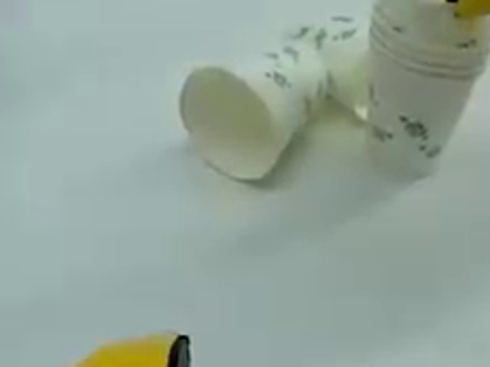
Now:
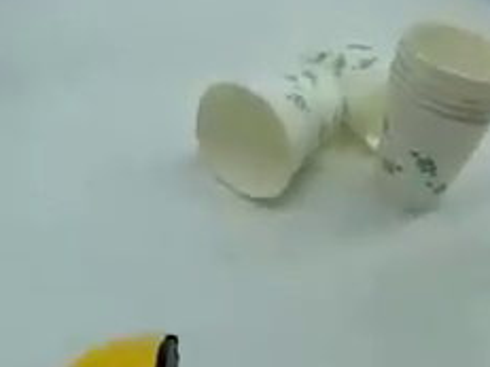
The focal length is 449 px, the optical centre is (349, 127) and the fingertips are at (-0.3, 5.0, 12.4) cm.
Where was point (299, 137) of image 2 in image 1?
[282, 114]
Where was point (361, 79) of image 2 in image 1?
[344, 50]
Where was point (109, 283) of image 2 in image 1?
[110, 282]
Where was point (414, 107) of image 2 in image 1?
[397, 70]
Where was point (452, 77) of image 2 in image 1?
[431, 33]
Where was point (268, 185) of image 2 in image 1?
[256, 166]
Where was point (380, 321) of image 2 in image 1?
[378, 293]
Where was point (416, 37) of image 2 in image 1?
out of view
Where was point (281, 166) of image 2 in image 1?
[267, 145]
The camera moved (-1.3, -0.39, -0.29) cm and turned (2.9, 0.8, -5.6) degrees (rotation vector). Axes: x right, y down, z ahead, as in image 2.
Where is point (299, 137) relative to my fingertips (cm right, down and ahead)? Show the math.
Same point in image 1: (282, 114)
Lens distortion: small
With the camera's turn undone = (282, 114) rotated by (-2.9, -0.8, 5.6) degrees = (276, 130)
Shift in x = 276 - 299 = -23 px
Pixels from centre = 276 - 349 = -73 px
Depth = (focal length × move right - pixels from centre × move ahead) / shift = (449 × (-1.3) - (-73) × (-0.29)) / (-23) = (-583.7 - 21.17) / (-23) = -604.87 / (-23) = 26.3 cm
Right of the camera = (x - centre x) × depth / focal length = (299 - 349) × 26.3 / 449 = -2.9 cm
Down from the camera = (y - centre y) × depth / focal length = (137 - 127) × 26.3 / 449 = 0.6 cm
From the fingertips = (right, down, depth) - fingertips = (-2.9, 0.6, 26.3) - (-0.3, 5.0, 12.4) = (-2.6, -4.4, 13.9) cm
Is that point where the fingertips would close? no
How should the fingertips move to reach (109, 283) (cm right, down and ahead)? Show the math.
Same point in image 1: (110, 282)
Lens distortion: too large to triangulate
Estimated depth ≈ 20.4 cm
Right of the camera ≈ -12.8 cm
Down from the camera ≈ 8.3 cm
From the fingertips = (right, down, depth) - fingertips = (-12.8, 8.3, 20.4) - (-0.3, 5.0, 12.4) = (-12.5, 3.3, 8.0) cm
Is that point where the fingertips would close? no
